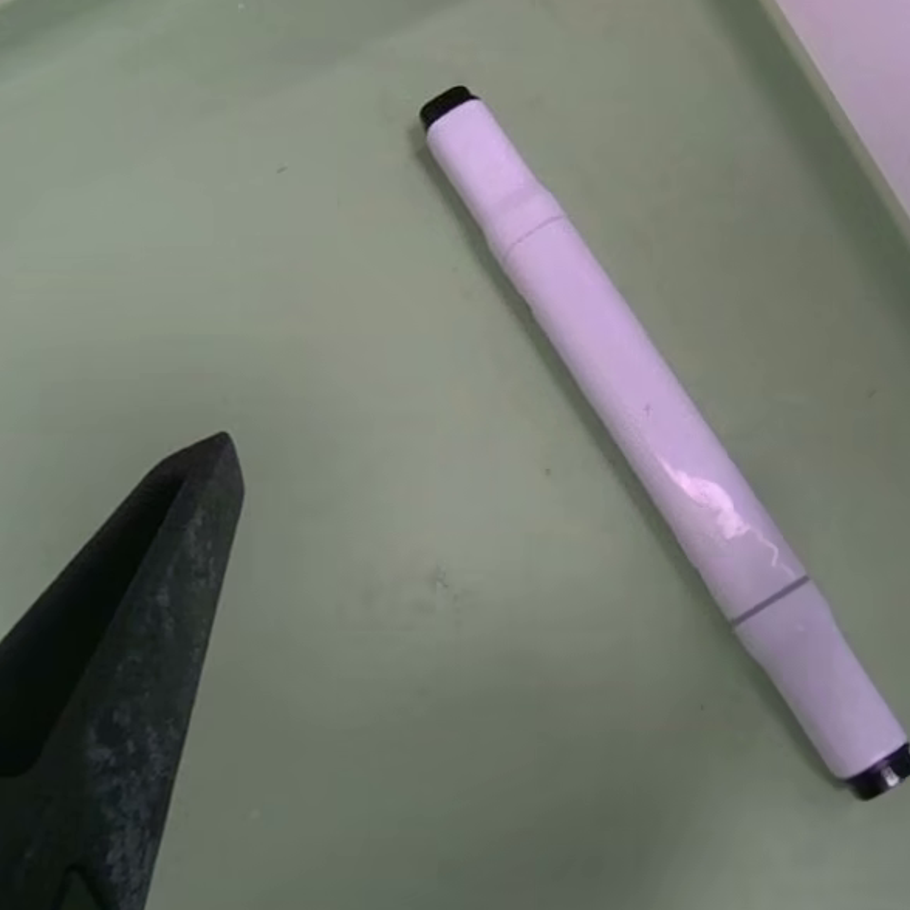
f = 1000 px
real length of the white marker pen (centimeters): 15
